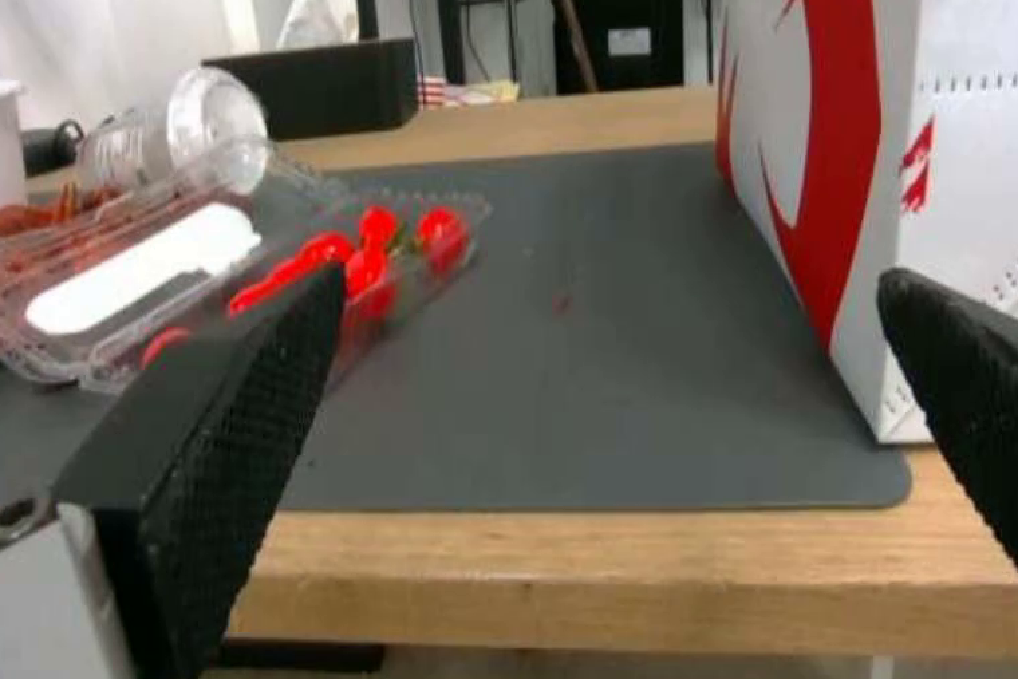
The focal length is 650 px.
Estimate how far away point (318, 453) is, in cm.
25.8
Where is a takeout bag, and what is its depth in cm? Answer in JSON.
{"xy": [955, 99], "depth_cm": 18.3}
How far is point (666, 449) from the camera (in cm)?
24.0
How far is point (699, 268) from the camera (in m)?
0.365
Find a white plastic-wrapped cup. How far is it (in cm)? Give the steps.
Location: (210, 109)
Edge pixels: (78, 162), (252, 94)
Apparent size = sqrt((252 - 78)**2 + (162 - 94)**2) = 187 px
Actual size ~ 15.2 cm
Depth = focal length * actual size / apparent size = 650 * 15.2 / 187 = 52.8 cm
